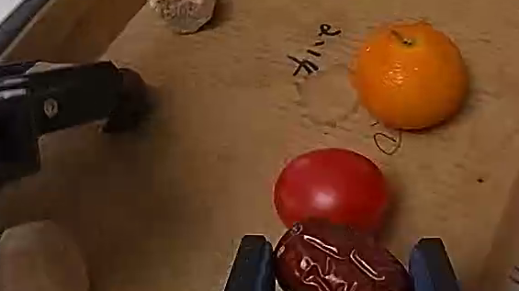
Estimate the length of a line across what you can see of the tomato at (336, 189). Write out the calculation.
True size ≈ 3.4 cm
Edge pixels: (273, 184), (392, 194)
Apparent size = √((392 − 273)² + (194 − 184)²) = 119 px
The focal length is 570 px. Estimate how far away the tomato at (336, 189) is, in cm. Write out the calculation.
Depth = focal length × true size / apparent size = 570 × 3.4 / 119 = 16.3 cm
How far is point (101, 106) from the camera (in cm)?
17.2
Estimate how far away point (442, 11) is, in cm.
22.0
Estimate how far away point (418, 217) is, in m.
0.17
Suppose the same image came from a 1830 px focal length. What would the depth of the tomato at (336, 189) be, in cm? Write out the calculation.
Depth = focal length × true size / apparent size = 1830 × 3.4 / 119 = 52.3 cm
